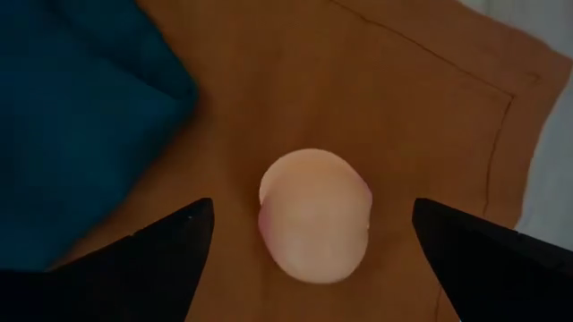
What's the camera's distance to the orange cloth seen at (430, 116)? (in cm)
15.3 centimeters.
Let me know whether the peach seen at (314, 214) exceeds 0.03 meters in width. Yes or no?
Yes.
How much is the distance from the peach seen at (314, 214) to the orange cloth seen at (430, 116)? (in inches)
3.4 inches.
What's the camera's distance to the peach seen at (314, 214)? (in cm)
11.6 centimeters.
